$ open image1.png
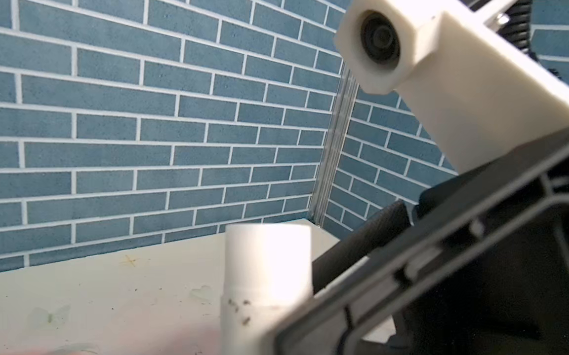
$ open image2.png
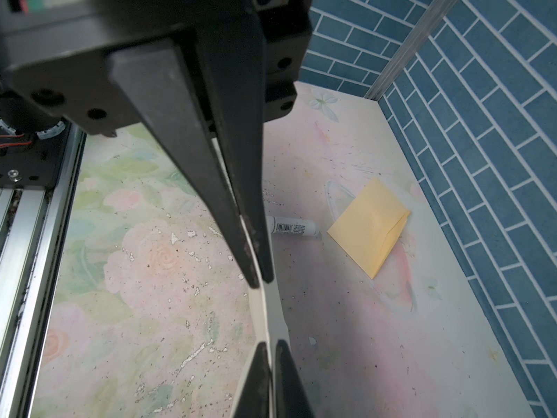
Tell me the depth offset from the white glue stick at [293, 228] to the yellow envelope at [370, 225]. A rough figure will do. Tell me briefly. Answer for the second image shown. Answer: It's 10 centimetres farther away.
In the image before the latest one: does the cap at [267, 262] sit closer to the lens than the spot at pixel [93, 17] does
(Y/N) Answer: Y.
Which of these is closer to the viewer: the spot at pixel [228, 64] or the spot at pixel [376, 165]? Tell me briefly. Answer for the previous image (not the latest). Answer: The spot at pixel [228, 64] is nearer the lens.
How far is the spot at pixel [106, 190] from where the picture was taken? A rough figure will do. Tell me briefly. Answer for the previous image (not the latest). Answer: Close to 52 centimetres.
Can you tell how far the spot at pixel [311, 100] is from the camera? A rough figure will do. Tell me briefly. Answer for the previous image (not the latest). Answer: Around 77 centimetres.
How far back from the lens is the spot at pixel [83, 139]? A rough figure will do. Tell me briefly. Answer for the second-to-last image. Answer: Approximately 48 centimetres.
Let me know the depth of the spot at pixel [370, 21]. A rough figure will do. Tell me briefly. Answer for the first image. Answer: That's 13 centimetres.
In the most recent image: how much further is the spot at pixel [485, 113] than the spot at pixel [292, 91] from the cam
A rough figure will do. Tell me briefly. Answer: Just about 41 centimetres.
